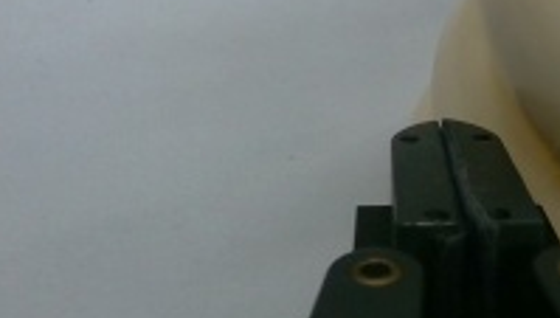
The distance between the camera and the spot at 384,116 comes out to 173 mm.
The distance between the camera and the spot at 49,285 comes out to 148 mm.
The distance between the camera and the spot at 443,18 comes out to 193 mm.
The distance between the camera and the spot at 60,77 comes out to 177 mm.
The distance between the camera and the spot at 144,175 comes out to 162 mm.
